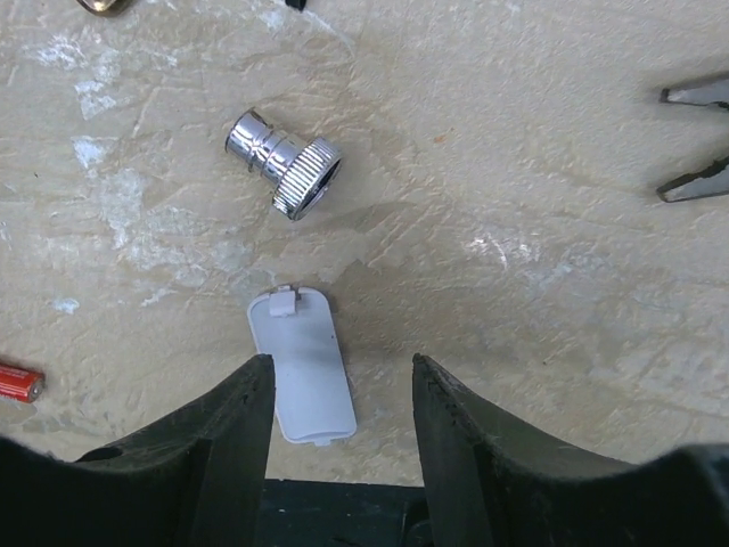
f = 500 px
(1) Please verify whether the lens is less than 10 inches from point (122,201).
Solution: yes
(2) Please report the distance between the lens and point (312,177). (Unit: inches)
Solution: Roughly 5.0 inches from the viewpoint.
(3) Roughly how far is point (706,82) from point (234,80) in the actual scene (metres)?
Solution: About 0.129 metres.
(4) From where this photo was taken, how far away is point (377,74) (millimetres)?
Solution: Roughly 139 millimetres from the viewpoint.
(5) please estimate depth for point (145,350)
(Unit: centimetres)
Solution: Maybe 17.1 centimetres.
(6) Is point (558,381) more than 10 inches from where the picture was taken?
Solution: no
